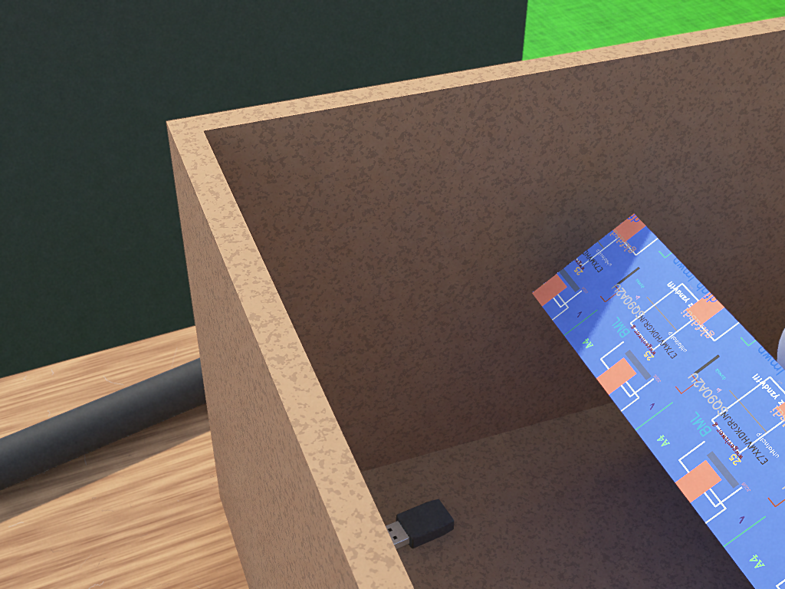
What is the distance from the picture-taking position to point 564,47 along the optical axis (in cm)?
236.4

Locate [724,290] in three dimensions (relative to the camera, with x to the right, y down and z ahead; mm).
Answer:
(180, -2, 570)

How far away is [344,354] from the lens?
1.631ft

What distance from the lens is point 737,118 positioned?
496 mm

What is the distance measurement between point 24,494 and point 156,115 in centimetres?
48.9

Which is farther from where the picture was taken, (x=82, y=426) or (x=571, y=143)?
(x=82, y=426)

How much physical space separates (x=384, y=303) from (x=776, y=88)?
20.9 cm

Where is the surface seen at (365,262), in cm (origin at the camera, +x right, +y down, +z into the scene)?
(-1.2, -1.4, 46.8)

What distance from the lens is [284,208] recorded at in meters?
0.434

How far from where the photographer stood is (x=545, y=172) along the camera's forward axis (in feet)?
1.554

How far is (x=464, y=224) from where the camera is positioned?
475 millimetres

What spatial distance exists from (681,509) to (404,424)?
0.147 meters

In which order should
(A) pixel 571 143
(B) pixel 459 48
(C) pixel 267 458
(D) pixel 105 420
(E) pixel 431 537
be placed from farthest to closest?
(B) pixel 459 48
(D) pixel 105 420
(E) pixel 431 537
(A) pixel 571 143
(C) pixel 267 458

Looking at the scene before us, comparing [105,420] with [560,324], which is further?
[105,420]

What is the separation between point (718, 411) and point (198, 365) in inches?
11.82

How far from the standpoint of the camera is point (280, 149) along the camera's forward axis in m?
0.417

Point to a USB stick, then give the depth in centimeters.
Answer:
(421, 524), 51.6 centimeters

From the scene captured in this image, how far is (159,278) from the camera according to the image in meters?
1.061
